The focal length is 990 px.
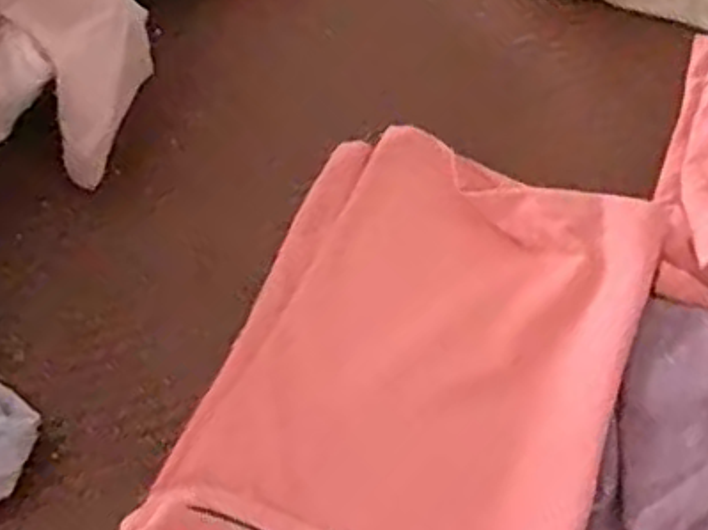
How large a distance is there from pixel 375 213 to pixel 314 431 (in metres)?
0.154

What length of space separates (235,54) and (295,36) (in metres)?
0.055

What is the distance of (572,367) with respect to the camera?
0.599 meters

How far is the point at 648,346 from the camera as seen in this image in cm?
59.4

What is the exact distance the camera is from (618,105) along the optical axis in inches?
30.47

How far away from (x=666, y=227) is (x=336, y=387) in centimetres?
23.7

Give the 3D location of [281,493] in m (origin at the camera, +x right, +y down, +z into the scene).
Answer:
(-0.040, 0.131, 0.585)

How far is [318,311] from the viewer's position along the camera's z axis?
645 millimetres

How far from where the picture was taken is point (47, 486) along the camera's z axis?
620 mm

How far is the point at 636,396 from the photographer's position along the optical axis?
58.6 centimetres

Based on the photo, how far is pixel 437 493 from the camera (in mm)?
578

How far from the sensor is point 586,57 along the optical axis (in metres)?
0.781

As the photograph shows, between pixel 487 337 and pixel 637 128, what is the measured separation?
0.836ft

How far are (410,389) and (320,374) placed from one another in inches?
2.25

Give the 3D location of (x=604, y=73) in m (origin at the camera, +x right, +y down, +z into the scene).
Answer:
(0.203, -0.155, 0.777)

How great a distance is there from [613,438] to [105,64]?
0.415 meters

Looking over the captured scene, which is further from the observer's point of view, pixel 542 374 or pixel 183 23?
pixel 183 23

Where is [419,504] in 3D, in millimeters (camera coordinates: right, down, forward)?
(39, 137, 576)

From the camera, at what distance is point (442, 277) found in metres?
0.646
